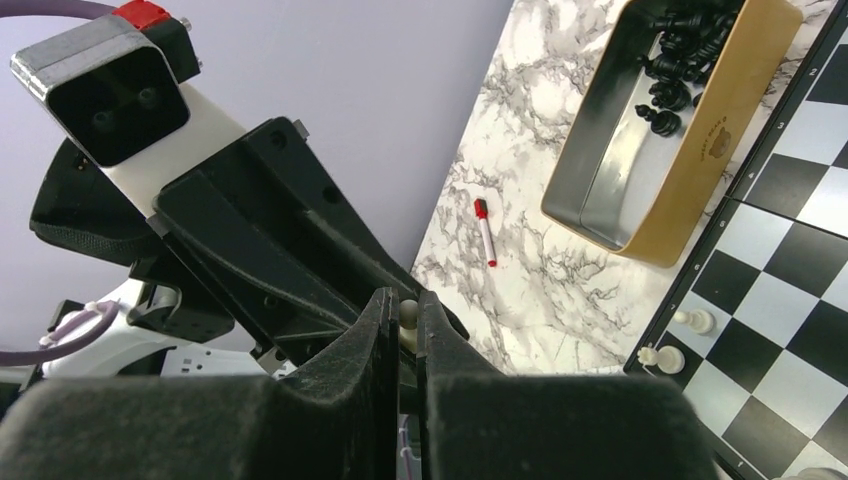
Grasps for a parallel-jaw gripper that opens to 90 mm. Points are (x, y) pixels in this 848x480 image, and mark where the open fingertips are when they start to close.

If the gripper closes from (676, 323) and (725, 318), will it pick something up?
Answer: Yes

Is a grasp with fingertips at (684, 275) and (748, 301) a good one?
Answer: No

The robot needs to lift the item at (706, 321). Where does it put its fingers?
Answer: [[700, 288], [701, 352]]

